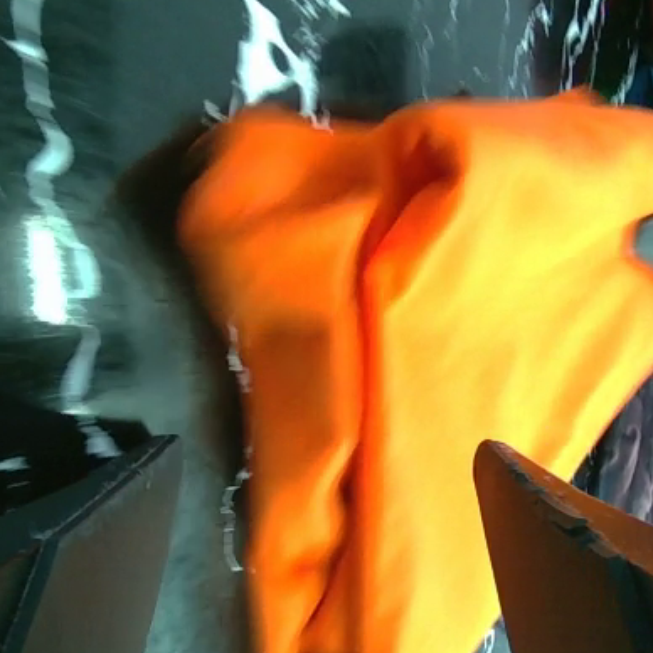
Query: From the tips of the fingers, how far is it to the orange cloth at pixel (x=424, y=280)?
[A] 5 centimetres
[B] 9 centimetres
Result: [A] 5 centimetres
